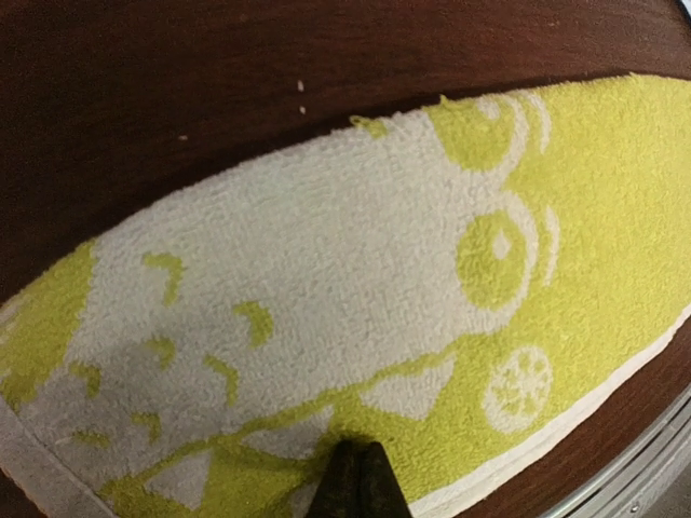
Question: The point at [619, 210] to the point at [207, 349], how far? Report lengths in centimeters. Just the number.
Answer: 13.7

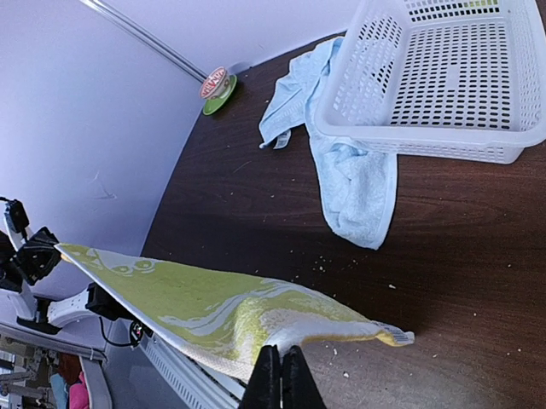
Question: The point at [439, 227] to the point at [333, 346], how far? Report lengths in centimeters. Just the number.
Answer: 18.8

